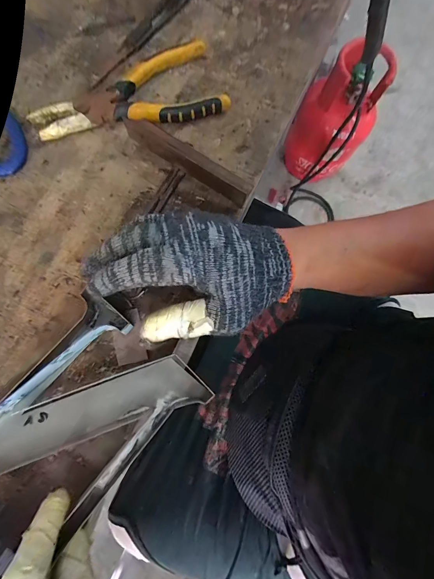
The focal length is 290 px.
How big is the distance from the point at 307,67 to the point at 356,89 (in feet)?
2.122

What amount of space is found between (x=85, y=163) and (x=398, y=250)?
11.99 inches

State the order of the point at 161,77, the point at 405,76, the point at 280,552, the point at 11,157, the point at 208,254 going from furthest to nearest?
the point at 405,76 > the point at 280,552 > the point at 161,77 > the point at 11,157 > the point at 208,254

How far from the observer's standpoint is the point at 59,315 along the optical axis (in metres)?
0.258

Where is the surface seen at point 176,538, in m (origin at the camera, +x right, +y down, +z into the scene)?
(-0.058, 0.356, 0.424)

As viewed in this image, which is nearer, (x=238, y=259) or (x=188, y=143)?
(x=238, y=259)

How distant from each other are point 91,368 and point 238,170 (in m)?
0.229

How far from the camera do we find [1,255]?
0.264 m

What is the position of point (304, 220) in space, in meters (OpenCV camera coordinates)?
(0.328, -0.258, 1.115)

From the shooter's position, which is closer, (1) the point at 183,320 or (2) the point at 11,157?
(1) the point at 183,320

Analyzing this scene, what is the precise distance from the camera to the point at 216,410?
1.427 feet

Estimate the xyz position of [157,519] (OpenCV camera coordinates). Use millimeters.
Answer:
(-88, 339, 437)

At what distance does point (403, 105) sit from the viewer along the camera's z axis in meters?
1.189

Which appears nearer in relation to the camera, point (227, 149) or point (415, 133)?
point (227, 149)

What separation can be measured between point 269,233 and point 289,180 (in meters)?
1.022

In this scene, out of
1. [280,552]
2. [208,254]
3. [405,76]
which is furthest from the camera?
[405,76]

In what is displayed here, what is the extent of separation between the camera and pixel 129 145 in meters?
0.290

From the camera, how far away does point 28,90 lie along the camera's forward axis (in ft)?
0.973

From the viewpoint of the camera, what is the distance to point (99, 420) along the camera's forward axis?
9.50 inches

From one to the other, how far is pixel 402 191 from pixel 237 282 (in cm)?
128.4

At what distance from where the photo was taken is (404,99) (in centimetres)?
119.8

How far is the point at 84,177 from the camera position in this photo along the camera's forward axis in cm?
28.1

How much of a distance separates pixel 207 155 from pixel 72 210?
14.0 cm
